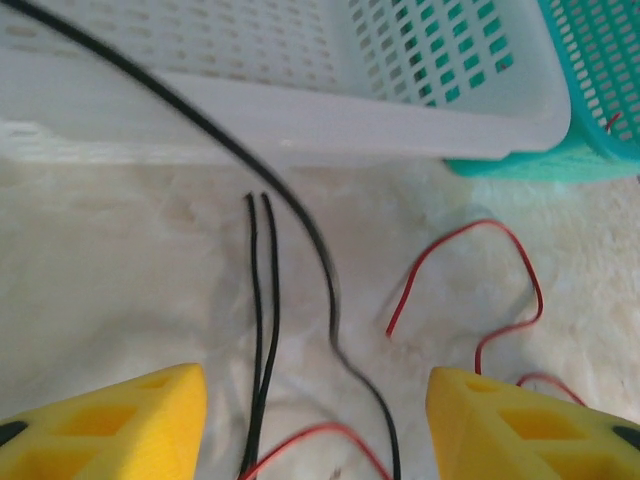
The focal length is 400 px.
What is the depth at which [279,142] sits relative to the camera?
96 millimetres

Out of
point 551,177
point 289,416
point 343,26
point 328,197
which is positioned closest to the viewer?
point 289,416

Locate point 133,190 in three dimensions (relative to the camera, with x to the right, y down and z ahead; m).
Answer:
(-0.081, -0.024, 0.176)

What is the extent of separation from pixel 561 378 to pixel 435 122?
0.26 metres

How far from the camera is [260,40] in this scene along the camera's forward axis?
227 millimetres

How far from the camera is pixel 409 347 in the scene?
8.95 inches

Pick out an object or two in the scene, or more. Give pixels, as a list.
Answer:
- red cable (525,258)

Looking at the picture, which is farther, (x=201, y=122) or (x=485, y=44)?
(x=485, y=44)

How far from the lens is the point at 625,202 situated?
1.419 feet

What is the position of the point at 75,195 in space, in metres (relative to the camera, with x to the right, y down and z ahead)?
(-0.100, -0.020, 0.164)

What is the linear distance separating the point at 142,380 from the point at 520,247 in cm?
30.0

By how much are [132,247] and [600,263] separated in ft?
1.31

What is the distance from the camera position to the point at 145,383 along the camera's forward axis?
80mm

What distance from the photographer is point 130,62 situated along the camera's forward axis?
76 millimetres

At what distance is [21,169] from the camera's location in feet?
0.52

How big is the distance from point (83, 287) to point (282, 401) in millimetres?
99

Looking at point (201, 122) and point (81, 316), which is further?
point (81, 316)

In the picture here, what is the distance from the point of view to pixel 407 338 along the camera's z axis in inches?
9.00
